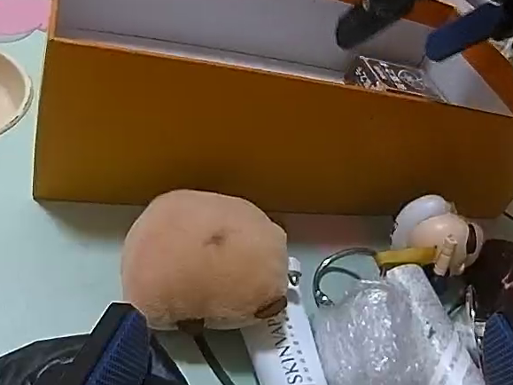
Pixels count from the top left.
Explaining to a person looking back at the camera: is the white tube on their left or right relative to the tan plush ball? left
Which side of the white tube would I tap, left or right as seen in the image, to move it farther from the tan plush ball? left
